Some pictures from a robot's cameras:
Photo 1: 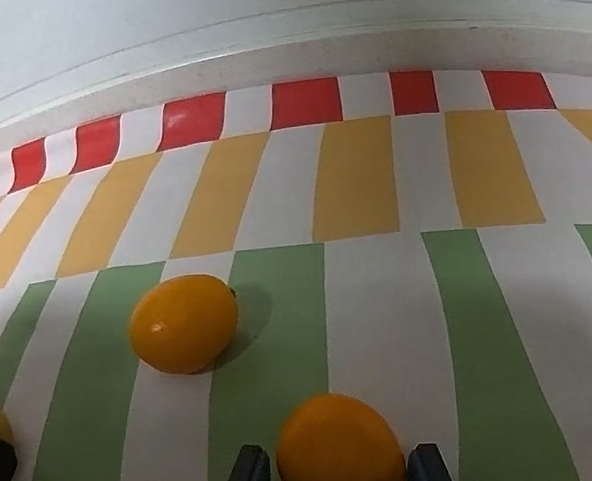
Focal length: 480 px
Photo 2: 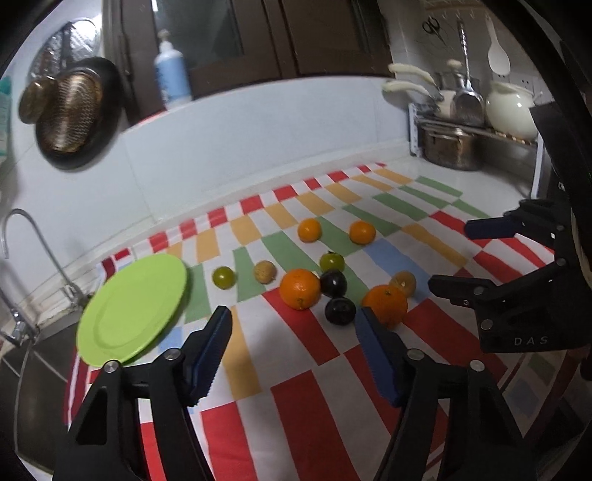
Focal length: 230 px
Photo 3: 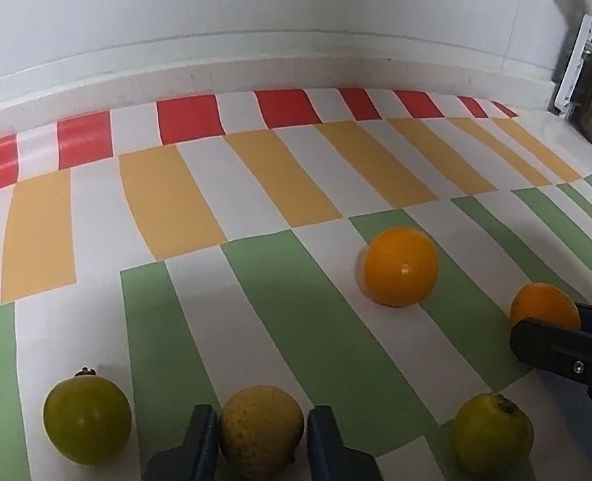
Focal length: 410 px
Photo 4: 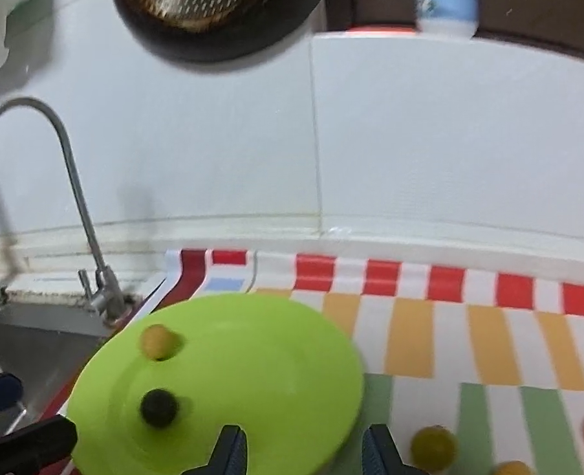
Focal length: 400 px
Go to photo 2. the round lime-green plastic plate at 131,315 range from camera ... 25.2 cm
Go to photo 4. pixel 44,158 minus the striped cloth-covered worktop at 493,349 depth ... 17.5 cm
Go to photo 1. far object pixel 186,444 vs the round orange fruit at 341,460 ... pixel 186,444
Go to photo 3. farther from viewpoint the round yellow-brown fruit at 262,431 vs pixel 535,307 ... pixel 535,307
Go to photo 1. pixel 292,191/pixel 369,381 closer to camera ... pixel 369,381
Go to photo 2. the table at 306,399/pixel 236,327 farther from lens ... pixel 236,327
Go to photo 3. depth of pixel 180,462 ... 8.2 cm
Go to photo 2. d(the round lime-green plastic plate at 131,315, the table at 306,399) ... 26.1 cm
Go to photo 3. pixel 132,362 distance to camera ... 13.7 cm
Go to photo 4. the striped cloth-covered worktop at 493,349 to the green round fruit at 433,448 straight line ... 13.4 cm
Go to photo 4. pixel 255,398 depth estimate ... 26.1 cm
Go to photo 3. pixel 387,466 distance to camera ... 11.8 cm
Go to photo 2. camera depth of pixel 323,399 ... 14.7 cm
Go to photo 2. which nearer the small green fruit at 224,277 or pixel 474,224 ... pixel 474,224
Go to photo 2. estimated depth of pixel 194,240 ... 39.9 cm
